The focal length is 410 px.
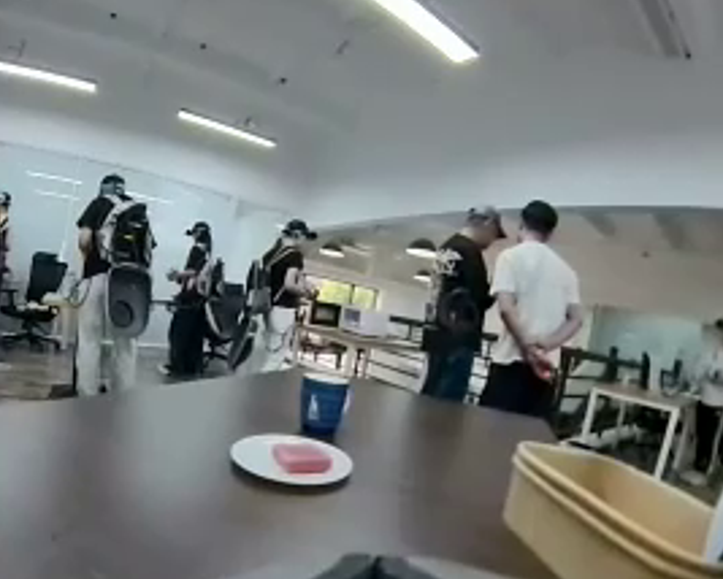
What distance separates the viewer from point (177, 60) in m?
4.552

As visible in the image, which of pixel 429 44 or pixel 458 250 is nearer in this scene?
pixel 458 250

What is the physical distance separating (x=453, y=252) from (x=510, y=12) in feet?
8.120

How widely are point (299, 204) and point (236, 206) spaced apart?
1079mm

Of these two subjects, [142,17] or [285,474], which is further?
[142,17]

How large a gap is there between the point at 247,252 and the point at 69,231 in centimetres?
248.0

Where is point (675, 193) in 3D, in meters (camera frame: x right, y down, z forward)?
(2.440, -0.830, 2.751)

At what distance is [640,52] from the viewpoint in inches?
120.04

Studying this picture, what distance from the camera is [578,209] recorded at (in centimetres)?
340.2

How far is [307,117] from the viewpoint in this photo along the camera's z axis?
5.800m

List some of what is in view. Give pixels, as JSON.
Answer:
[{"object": "container", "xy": [640, 526]}]

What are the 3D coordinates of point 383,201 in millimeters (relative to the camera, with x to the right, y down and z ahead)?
(277, -1141, 5268)

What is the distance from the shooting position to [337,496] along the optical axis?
0.423m

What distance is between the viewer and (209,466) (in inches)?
17.28

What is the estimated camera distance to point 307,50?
439.0cm

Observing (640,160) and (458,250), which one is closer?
(458,250)

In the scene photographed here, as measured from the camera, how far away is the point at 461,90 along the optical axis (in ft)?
14.782

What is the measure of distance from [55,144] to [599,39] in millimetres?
5999
